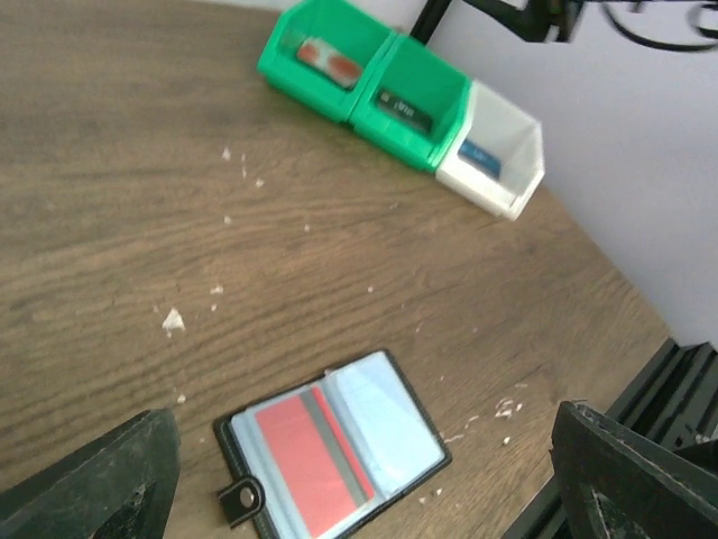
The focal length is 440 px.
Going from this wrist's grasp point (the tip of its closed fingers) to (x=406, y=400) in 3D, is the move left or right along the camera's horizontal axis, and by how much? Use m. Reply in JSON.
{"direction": "right", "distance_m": 0.034}

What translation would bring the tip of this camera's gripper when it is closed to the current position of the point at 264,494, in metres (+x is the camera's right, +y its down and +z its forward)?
(-0.061, 0.099, 0.168)

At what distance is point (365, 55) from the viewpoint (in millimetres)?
623

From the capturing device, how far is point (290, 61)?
501 millimetres

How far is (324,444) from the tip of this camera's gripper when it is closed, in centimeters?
22.5

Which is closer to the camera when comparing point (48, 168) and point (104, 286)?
point (104, 286)

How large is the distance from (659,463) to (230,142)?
456mm

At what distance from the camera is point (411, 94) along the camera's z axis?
0.65 m

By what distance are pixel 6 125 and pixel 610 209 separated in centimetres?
76.5

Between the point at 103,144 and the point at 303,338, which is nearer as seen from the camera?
the point at 303,338

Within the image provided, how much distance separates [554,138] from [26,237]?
73.3 centimetres

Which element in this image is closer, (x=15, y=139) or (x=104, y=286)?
(x=104, y=286)

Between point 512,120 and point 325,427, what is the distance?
53.1 cm

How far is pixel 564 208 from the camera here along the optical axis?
2.295 feet

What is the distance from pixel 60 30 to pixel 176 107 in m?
0.14

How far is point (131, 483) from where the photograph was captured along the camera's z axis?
7.7 centimetres

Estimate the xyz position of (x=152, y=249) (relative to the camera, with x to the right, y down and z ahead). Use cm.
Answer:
(-16.5, -1.8, 34.1)

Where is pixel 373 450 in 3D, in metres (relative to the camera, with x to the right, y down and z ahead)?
(0.007, 0.127, 0.315)

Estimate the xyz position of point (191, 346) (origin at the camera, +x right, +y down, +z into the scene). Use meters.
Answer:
(-0.122, 0.052, 0.311)

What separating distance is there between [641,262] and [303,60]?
587 millimetres

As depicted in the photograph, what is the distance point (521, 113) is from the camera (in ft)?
2.07

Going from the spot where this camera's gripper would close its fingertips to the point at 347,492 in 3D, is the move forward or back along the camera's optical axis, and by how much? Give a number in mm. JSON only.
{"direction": "forward", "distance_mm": 196}

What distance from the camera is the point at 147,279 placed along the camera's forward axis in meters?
0.33

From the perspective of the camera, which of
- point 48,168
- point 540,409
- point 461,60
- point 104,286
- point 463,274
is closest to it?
point 104,286

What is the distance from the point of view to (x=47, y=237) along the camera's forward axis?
0.31m

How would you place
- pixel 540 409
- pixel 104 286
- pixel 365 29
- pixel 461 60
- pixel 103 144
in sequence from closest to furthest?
1. pixel 104 286
2. pixel 103 144
3. pixel 540 409
4. pixel 365 29
5. pixel 461 60

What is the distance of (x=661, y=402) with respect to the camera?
51.9 centimetres
